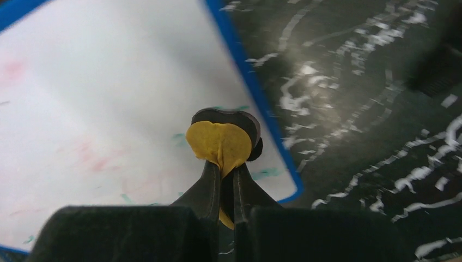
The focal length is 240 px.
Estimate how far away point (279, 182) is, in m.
0.219
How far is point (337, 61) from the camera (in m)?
0.185
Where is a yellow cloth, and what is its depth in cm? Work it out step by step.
Pixel: (220, 142)
Edge pixels: (196, 122), (243, 163)
Span in the image = sqrt((243 - 196)^2 + (163 - 122)^2) = 62 px
Real span ≈ 3.1 cm
Distance from the camera = focal length * real span / span in the image = 240 * 3.1 / 62 = 12.0 cm
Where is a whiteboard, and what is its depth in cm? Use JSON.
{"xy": [116, 65], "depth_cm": 21.5}
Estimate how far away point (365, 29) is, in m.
0.176
